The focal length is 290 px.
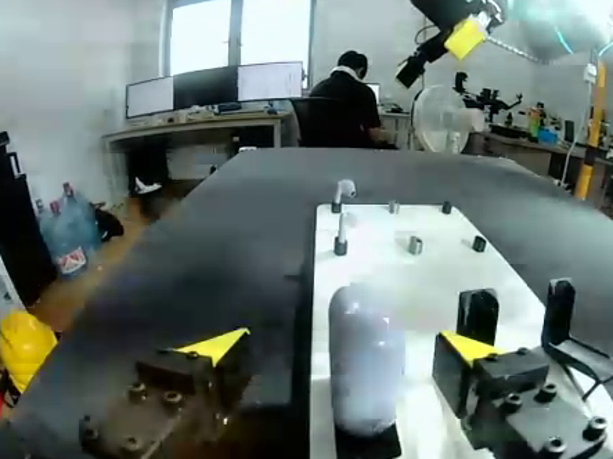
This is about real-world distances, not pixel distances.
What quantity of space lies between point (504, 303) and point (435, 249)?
0.08m

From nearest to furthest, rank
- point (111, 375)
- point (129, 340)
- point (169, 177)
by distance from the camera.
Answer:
point (111, 375), point (129, 340), point (169, 177)

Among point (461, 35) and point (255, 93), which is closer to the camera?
point (461, 35)

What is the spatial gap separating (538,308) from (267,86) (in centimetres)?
250.2

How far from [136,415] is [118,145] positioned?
10.021 ft

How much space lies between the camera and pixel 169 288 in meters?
0.20

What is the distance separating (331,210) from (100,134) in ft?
9.06

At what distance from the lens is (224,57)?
8.290 feet

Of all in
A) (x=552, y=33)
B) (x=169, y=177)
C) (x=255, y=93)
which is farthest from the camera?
(x=169, y=177)

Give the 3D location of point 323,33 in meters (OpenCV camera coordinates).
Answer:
(0.105, -1.864, 2.326)

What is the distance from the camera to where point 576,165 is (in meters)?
1.20

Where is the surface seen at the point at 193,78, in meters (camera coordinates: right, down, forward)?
(-1.055, -1.337, 2.222)

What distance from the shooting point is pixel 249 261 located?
231mm

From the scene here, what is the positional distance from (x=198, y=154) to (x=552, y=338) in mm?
3054

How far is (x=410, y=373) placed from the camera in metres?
0.12

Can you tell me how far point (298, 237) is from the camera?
10.51 inches

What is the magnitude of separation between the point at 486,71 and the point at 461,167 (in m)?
2.56

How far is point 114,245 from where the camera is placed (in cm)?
176.9

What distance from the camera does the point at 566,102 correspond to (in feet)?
6.51

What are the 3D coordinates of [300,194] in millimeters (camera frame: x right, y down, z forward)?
(-7, -45, 372)

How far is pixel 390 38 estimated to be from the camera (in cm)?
224.2

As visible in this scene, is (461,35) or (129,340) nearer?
(129,340)
